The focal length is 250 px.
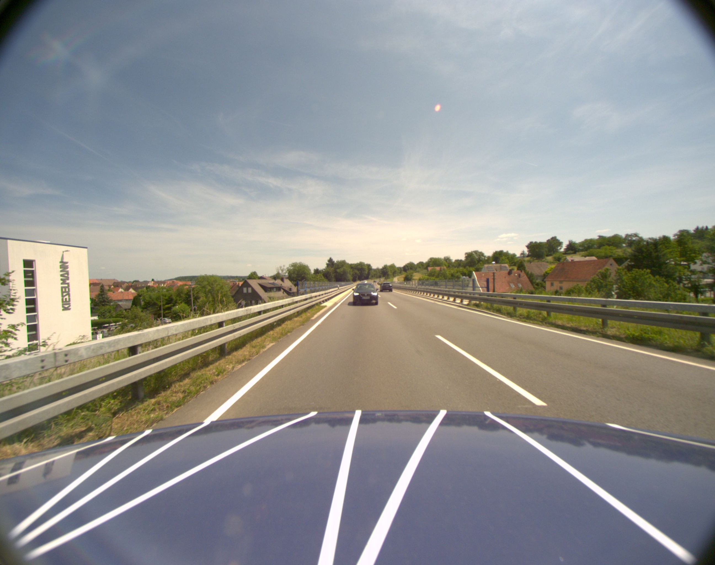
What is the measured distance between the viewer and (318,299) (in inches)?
577

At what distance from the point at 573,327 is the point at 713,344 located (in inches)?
119

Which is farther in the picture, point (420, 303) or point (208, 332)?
point (420, 303)

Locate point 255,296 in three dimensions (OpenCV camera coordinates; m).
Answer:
(-23.92, 2.51, 58.02)

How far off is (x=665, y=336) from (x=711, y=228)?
97.6 m

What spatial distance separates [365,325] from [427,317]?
3.50 meters

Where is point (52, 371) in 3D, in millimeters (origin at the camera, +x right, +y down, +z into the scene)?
(-2947, 829, 2416)

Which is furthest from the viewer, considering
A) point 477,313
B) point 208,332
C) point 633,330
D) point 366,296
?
point 366,296

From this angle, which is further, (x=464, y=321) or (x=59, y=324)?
(x=59, y=324)

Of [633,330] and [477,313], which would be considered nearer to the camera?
[633,330]

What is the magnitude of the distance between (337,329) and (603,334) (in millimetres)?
7899

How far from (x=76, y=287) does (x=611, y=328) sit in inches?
2250

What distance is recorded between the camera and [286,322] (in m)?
9.26

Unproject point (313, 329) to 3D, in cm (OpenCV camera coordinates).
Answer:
(-163, 158, 899)

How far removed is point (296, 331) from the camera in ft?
27.9

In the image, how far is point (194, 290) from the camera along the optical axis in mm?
78868

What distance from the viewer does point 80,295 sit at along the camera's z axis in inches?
1471

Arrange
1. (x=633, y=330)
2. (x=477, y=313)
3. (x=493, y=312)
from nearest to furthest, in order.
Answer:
(x=633, y=330) → (x=493, y=312) → (x=477, y=313)

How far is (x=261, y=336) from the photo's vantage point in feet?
23.3

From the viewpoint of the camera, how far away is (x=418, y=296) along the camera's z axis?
26.6m

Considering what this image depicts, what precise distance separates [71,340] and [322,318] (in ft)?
154

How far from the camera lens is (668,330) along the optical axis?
213 inches

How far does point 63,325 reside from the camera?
35159 millimetres
